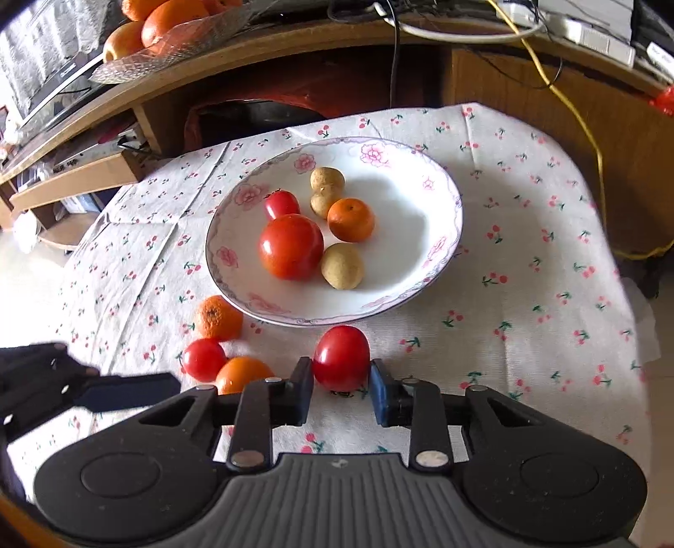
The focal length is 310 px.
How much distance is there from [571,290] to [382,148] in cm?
18.8

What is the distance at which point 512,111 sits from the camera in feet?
0.865

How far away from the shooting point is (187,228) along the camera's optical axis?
28.2 cm

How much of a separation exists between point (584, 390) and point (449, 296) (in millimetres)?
110

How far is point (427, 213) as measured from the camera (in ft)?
0.713

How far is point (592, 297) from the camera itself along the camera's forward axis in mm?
170

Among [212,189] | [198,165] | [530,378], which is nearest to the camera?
[530,378]

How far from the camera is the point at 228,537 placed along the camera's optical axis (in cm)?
3.5

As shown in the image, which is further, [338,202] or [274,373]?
[338,202]

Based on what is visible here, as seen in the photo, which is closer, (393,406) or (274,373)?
(393,406)

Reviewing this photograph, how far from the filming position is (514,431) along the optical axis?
0.061 m

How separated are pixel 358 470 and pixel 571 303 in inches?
7.82

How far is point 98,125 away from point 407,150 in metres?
0.617

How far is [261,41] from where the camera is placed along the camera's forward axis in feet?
0.784

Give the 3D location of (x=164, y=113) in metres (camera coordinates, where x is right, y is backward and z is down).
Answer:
(-0.260, -0.356, -0.265)

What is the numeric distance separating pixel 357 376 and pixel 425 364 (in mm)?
56

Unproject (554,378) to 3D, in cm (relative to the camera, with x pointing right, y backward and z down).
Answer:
(12.9, -15.1, 5.1)

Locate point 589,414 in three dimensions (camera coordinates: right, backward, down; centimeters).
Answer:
(14.9, -13.2, 7.2)

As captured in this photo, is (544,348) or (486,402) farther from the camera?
(544,348)

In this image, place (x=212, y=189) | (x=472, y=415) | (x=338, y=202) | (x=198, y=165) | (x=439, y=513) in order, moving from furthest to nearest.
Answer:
(x=198, y=165), (x=212, y=189), (x=338, y=202), (x=472, y=415), (x=439, y=513)

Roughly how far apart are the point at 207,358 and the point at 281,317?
0.184 ft

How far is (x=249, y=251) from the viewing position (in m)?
0.229

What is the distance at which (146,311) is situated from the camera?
0.233 m
